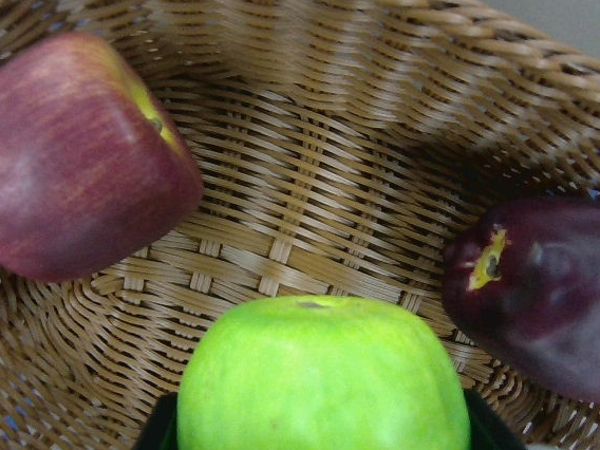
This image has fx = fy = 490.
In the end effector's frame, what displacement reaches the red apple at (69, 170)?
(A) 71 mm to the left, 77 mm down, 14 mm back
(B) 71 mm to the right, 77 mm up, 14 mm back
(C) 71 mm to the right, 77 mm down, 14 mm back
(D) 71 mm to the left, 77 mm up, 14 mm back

D

